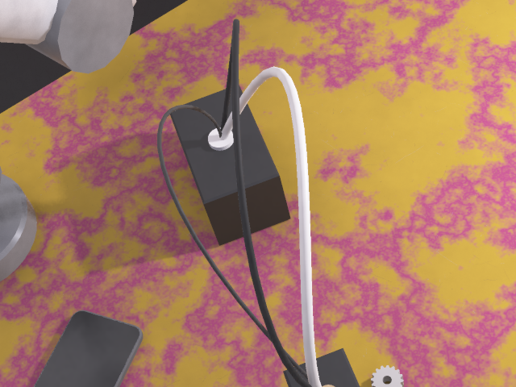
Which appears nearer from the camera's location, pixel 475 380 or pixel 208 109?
pixel 475 380

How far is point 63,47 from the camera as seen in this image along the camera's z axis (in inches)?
37.03

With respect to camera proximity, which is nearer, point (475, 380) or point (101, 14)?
point (475, 380)

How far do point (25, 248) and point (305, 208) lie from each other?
411 millimetres

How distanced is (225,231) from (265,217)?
42mm

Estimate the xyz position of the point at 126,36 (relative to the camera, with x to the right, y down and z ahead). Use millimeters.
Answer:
(-142, -169, 1007)

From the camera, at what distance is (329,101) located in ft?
3.356

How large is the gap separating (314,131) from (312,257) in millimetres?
157

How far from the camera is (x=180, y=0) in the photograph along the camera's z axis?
2539 mm

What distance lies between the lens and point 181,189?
38.91 inches

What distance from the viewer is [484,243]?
0.890 meters

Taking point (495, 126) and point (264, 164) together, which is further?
point (495, 126)

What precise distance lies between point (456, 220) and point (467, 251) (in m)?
0.037

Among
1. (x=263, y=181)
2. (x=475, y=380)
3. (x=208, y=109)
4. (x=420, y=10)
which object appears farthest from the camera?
(x=420, y=10)

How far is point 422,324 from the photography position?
0.853 meters

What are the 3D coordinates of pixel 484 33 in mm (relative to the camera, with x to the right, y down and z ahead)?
(252, -178, 1040)

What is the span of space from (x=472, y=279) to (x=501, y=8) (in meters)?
0.352

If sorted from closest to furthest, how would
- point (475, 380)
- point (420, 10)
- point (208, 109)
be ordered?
point (475, 380)
point (208, 109)
point (420, 10)

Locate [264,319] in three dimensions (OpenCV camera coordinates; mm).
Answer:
(4, 82, 607)

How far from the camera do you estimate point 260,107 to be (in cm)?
103.4

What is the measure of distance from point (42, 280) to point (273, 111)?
1.001 feet

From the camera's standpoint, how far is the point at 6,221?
3.146 ft

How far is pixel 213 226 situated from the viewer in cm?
90.8
